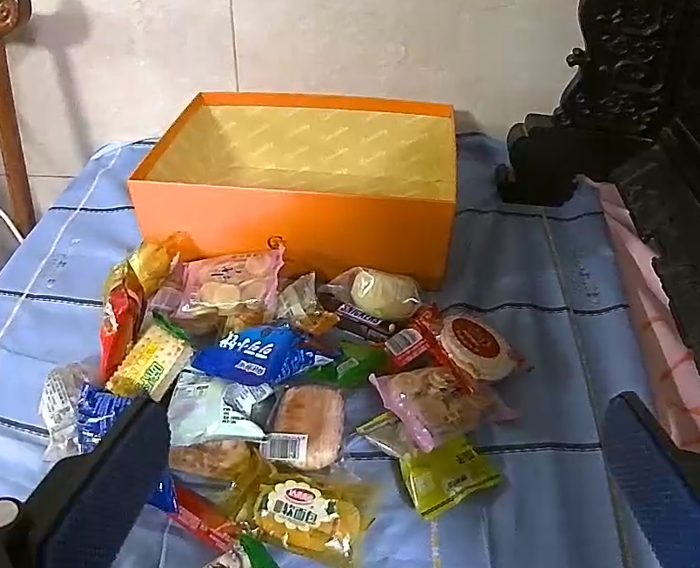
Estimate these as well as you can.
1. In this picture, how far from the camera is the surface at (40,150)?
82.1 centimeters.
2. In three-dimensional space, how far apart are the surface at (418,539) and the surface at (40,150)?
86.4 centimeters.
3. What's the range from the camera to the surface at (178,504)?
37.2 centimeters.
